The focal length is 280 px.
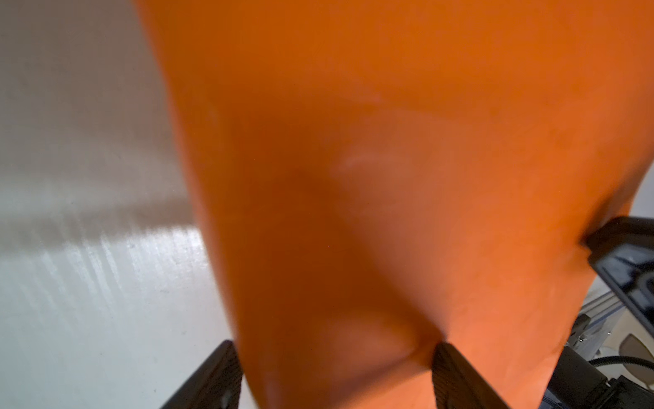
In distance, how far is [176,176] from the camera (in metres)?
0.107

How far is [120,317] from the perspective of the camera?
0.123 metres

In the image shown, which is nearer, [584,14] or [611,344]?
[584,14]

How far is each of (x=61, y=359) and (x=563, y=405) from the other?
1.732 ft

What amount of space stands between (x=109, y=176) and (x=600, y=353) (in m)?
0.889

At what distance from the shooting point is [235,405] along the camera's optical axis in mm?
95

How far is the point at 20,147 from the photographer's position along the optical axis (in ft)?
0.285

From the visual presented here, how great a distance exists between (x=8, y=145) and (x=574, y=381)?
0.558m

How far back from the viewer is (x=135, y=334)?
130 mm

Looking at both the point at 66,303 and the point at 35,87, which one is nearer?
the point at 35,87

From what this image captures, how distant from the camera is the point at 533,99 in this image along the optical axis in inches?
2.46

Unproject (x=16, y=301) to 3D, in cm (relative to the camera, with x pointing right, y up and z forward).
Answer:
(-11.1, -3.2, 10.5)

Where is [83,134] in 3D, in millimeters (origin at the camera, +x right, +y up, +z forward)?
(-77, 21, 91)

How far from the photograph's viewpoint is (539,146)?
0.070 metres

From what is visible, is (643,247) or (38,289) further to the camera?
(38,289)

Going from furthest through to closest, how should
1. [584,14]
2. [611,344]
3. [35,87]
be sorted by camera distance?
1. [611,344]
2. [35,87]
3. [584,14]

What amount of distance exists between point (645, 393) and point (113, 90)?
570mm

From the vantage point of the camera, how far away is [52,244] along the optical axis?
0.332 feet

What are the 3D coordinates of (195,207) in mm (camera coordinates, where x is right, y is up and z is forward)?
(-53, -1, 115)

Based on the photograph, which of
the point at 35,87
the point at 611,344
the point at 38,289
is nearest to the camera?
the point at 35,87

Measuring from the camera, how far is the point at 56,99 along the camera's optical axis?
3.35 inches

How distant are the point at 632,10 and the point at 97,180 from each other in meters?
0.158

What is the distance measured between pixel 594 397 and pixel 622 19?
475mm
